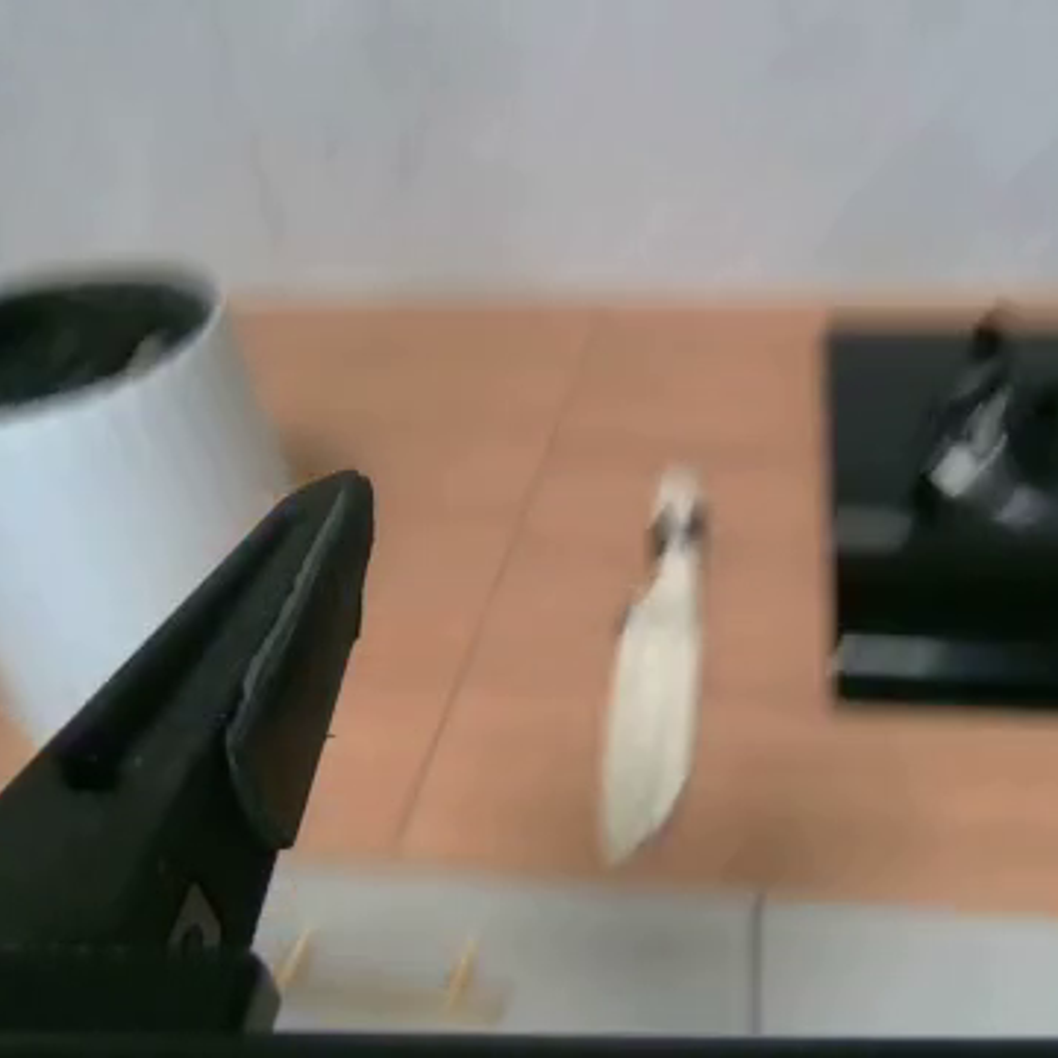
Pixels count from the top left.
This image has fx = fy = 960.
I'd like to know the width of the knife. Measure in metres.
0.045 m

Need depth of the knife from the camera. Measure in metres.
0.480 m

